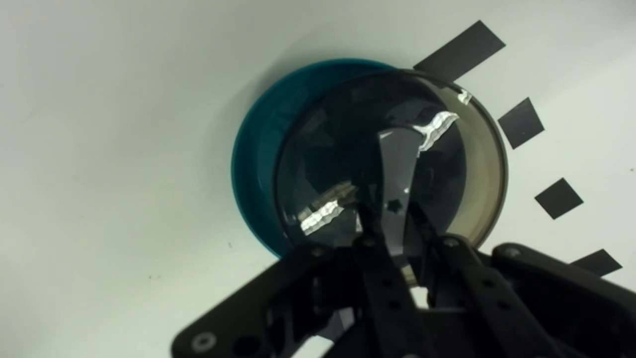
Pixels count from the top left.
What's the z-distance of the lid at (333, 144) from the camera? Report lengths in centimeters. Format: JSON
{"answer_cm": 16.5}
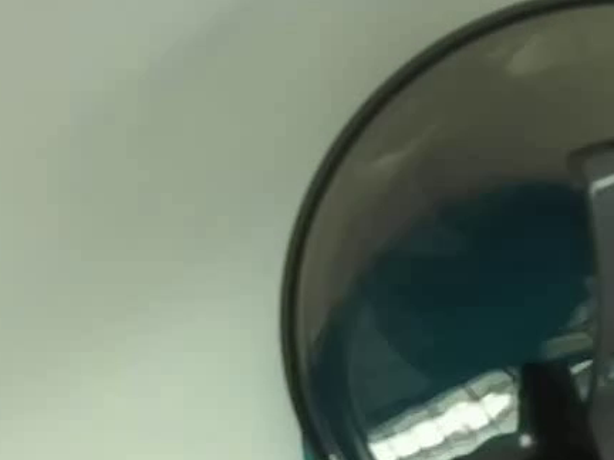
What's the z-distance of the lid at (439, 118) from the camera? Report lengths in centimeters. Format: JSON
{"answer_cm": 17.7}
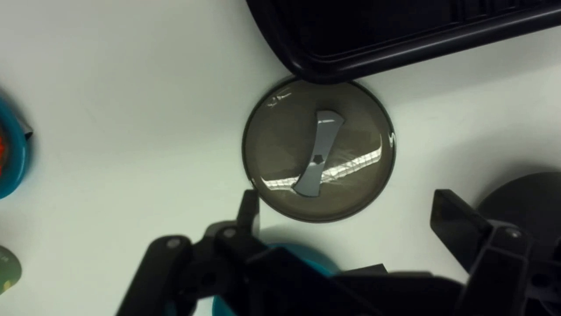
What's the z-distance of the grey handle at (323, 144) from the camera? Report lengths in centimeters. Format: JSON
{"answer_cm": 23.2}
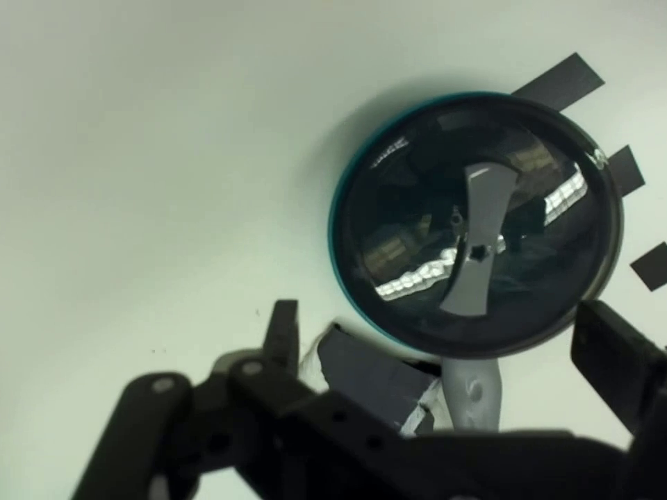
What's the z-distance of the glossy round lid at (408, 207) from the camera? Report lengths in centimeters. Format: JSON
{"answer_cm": 20.0}
